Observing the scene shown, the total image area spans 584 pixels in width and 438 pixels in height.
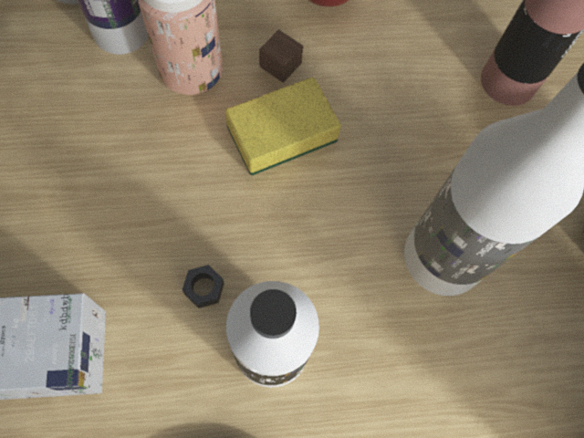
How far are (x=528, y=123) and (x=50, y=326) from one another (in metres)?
0.36

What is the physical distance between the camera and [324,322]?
526mm

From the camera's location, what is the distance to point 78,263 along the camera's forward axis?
0.54 metres

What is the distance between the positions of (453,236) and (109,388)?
0.31 m

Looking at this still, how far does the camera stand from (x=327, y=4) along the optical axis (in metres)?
0.62

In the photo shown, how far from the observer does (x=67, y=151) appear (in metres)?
0.58

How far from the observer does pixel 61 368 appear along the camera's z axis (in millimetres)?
437

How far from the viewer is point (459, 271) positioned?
47.1 cm

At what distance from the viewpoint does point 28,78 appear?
1.983 ft

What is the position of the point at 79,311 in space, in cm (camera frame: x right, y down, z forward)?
(-16.3, 7.1, 45.3)

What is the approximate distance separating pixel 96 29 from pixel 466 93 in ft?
1.26

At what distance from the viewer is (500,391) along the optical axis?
51.1 centimetres

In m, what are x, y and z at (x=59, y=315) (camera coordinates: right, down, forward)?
(-0.178, 0.074, 0.451)

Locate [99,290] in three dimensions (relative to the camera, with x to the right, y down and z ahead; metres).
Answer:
(-0.172, 0.064, 0.529)

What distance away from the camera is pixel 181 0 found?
1.569 ft

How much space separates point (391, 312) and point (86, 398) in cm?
27.3
